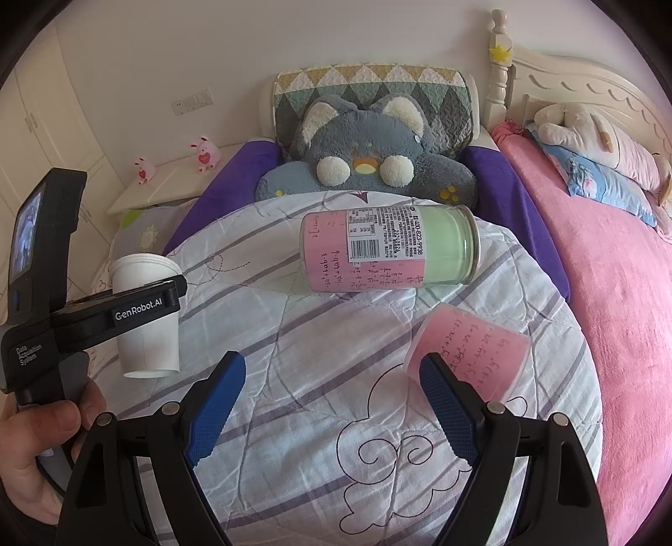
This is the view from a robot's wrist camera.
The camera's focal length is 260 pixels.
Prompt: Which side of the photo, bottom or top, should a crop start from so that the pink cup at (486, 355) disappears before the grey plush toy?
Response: Bottom

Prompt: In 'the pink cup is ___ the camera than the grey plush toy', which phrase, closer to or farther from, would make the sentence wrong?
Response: Farther from

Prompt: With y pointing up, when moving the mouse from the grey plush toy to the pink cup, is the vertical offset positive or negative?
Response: Negative

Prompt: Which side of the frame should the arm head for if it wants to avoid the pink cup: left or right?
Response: Left

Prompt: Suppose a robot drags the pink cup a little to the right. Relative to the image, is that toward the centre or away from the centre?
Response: Away from the centre

